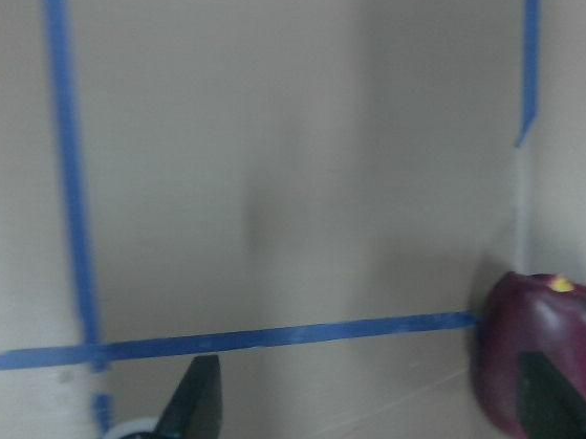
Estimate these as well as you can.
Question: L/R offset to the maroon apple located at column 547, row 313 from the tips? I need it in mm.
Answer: Right 101mm.

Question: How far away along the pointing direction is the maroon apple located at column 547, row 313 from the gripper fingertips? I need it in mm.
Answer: 92mm.

